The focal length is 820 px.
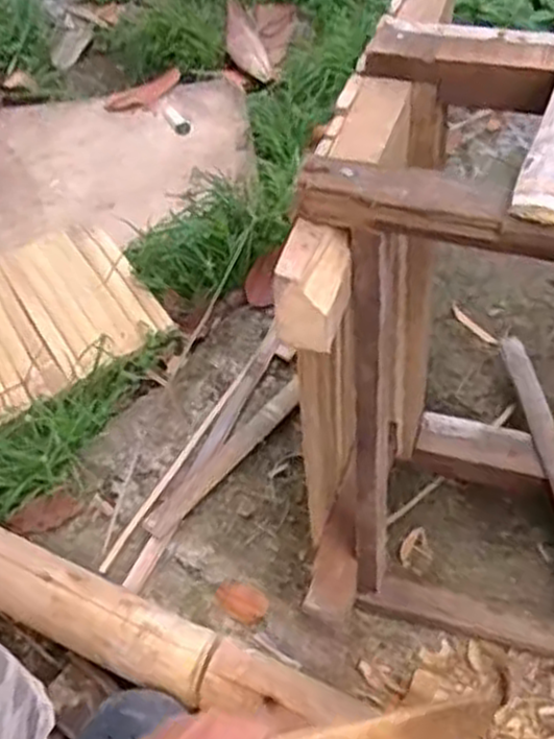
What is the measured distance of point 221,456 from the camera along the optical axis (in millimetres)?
952

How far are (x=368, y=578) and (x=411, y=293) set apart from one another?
27.8cm

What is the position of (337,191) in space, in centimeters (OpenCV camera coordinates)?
(3.5, -10.3, 47.7)

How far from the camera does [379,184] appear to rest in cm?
48.5

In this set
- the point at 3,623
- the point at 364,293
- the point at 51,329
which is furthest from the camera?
the point at 51,329

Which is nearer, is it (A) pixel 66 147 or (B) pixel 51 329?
(B) pixel 51 329

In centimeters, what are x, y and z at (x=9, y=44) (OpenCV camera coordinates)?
(-53.8, -65.5, 166.8)

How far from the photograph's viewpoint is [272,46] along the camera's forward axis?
1665 mm

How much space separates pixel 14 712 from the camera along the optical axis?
56.4 cm

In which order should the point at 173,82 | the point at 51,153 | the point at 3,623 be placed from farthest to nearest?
the point at 173,82, the point at 51,153, the point at 3,623

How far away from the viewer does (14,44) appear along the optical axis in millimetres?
1668

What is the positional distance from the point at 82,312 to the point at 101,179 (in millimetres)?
345

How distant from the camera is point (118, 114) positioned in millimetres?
1488

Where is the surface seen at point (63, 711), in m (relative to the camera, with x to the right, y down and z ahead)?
(-0.205, 0.328, 0.788)

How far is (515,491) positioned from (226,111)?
90.3cm

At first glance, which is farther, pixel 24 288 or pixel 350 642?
pixel 24 288

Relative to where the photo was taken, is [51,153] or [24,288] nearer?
[24,288]

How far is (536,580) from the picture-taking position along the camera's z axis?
852 mm

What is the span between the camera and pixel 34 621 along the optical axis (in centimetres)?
78.6

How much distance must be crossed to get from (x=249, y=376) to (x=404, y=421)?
0.24m

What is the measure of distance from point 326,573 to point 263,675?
10.7 cm

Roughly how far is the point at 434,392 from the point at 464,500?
163 millimetres

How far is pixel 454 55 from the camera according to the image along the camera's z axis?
1.954ft
